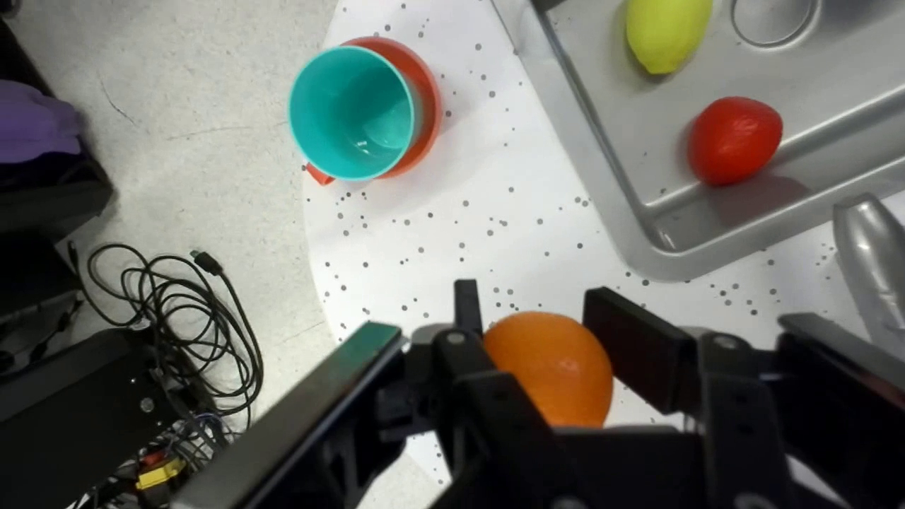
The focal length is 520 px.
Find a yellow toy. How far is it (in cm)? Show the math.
Location: (668, 32)
Edge pixels: (626, 37), (703, 37)
Span in pixels = 703 - 626 = 77 px
Physical span ≈ 3.7 cm
Distance = focal length × physical span / span in pixels = 520 × 3.7 / 77 = 25.0 cm
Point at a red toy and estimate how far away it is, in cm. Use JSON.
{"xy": [735, 140], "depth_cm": 26.3}
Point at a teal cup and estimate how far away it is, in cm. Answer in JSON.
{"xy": [353, 114], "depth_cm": 24.3}
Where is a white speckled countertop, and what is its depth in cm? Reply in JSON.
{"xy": [452, 248], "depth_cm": 27.5}
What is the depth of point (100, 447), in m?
0.828
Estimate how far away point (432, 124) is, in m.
0.221
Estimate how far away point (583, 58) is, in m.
0.296
